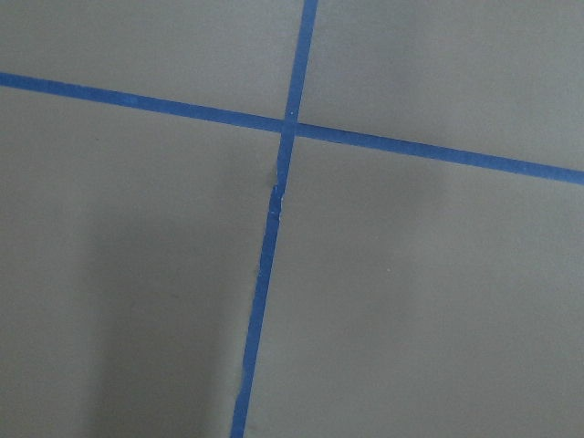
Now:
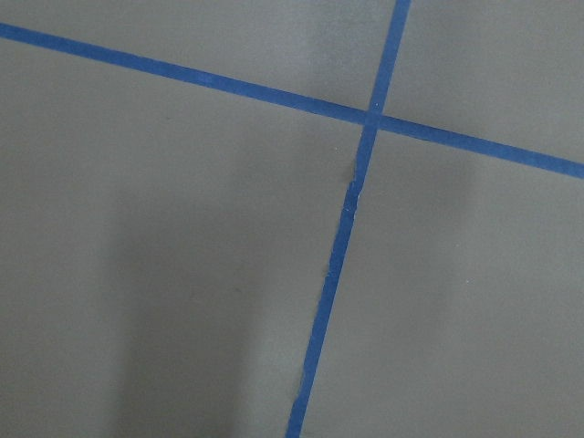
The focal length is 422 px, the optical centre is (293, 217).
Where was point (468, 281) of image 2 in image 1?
[390, 270]
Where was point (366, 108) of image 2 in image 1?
[282, 116]
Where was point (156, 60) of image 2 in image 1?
[82, 86]
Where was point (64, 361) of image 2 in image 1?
[13, 378]
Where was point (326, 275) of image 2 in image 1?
[257, 275]
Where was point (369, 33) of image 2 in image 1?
[279, 47]
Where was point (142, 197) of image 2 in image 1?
[78, 215]
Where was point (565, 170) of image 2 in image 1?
[470, 159]
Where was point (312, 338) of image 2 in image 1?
[249, 335]
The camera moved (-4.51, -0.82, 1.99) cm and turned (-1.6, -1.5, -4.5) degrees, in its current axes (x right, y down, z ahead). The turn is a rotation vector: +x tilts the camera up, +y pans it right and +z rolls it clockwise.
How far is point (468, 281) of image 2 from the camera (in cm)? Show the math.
Same point in image 1: (390, 270)
Lens distortion: small
With the camera's turn undone = (390, 270) rotated by (1.6, 1.5, 4.5) degrees = (397, 266)
Disparity in x = 397 - 468 = -71 px
Pixels from centre = 397 - 293 = 104 px
Depth = (focal length * move right - pixels from centre * move ahead) / disparity = (422 * (-4.51) - 104 * 1.99) / (-71) = (-1903.22 - 206.96) / (-71) = -2110.18 / (-71) = 29.7 cm
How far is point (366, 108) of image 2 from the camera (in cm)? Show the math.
Same point in image 1: (282, 116)
Lens distortion: small
With the camera's turn undone = (282, 116) rotated by (1.6, 1.5, 4.5) degrees = (301, 103)
Disparity in x = 301 - 366 = -65 px
Pixels from centre = 301 - 293 = 8 px
Depth = (focal length * move right - pixels from centre * move ahead) / disparity = (422 * (-4.51) - 8 * 1.99) / (-65) = (-1903.22 - 15.92) / (-65) = -1919.14 / (-65) = 29.5 cm
